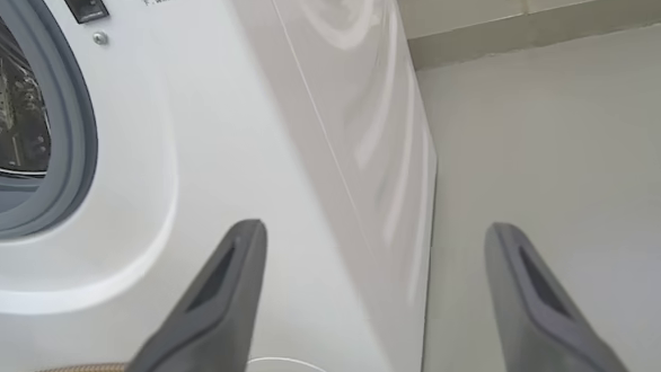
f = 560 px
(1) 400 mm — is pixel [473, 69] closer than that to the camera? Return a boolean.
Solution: False
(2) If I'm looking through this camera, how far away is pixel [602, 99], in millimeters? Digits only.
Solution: 833
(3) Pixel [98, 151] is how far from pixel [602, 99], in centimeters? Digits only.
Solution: 73.4
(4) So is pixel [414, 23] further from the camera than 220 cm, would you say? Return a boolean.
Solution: False
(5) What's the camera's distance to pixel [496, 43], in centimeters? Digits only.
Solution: 102.7
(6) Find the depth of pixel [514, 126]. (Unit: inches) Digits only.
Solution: 33.6
